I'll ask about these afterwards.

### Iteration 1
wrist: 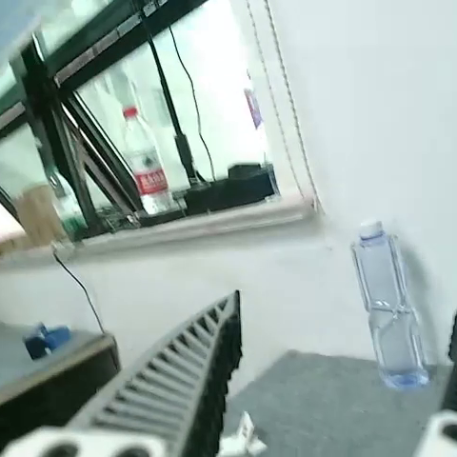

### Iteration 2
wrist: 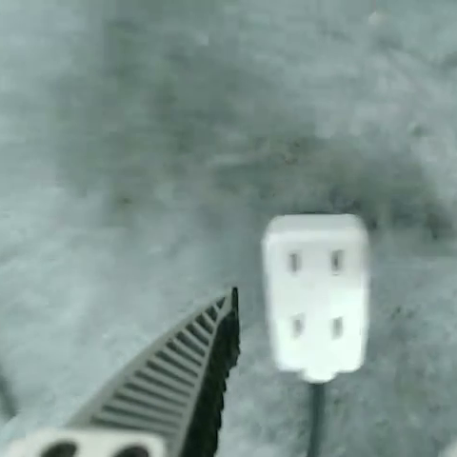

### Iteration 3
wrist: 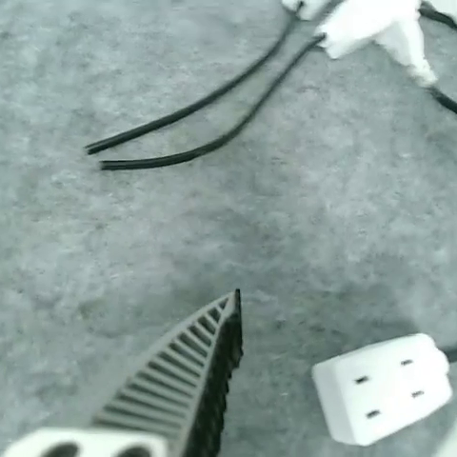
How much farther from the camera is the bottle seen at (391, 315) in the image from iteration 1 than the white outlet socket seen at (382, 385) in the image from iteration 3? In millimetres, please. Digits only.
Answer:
388
